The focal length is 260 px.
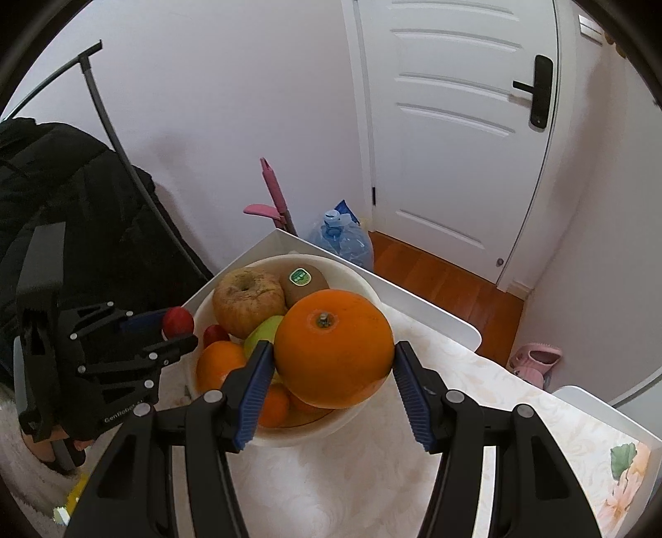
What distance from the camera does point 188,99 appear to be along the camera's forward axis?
0.450m

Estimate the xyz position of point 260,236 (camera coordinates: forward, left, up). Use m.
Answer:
(0.902, 0.261, 0.167)

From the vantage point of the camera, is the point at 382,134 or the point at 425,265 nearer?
the point at 382,134

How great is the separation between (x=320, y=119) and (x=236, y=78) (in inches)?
15.61

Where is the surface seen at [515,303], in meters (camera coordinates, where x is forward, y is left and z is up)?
(1.033, -0.925, -0.110)

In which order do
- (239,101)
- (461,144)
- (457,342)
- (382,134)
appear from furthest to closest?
(382,134) → (461,144) → (239,101) → (457,342)

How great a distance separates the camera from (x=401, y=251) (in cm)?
134.6

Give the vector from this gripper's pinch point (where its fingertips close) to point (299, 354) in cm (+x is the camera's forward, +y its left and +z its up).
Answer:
(-2.6, 1.4, 0.6)

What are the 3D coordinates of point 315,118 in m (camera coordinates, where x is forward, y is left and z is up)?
(0.817, 0.061, 0.621)

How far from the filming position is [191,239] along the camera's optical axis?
26.64 inches

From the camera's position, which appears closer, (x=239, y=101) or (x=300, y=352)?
(x=300, y=352)

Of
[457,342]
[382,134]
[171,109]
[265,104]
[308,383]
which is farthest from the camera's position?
[382,134]

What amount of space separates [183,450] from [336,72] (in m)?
1.166

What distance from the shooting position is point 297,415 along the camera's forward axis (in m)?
0.197

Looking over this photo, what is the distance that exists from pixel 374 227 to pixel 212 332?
1.341 m

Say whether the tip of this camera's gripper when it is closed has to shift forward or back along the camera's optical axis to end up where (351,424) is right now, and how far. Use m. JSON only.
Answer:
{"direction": "forward", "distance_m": 0.065}

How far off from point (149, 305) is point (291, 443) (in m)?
0.443

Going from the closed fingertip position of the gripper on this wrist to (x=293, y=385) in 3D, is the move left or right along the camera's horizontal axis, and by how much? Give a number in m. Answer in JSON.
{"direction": "left", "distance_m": 0.019}

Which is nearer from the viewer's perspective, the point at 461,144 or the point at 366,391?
the point at 366,391

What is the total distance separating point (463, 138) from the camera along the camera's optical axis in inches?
30.06

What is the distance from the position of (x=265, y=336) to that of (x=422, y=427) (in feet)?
0.445

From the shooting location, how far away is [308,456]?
0.179 metres

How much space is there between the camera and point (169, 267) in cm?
47.1

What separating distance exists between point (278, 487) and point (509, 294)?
132.7cm

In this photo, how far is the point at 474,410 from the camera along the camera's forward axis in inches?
2.63

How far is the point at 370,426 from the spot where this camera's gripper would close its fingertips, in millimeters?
112

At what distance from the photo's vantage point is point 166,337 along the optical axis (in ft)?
0.623
